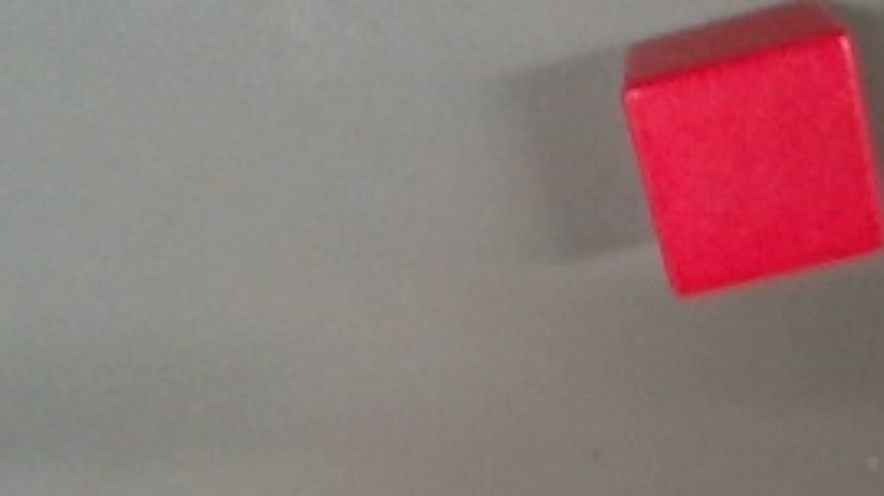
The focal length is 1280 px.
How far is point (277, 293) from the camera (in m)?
0.343
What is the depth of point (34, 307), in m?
0.346
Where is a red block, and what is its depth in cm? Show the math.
Position in the image: (744, 110)
Endpoints: (641, 176), (867, 118)
Span in pixels = √((867 − 641)² + (176 − 118)²) = 233 px
True span ≈ 5.0 cm
Distance from the camera = focal length × true span ÷ span in pixels = 1280 × 5.0 ÷ 233 = 27.5 cm
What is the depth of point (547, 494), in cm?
36.8
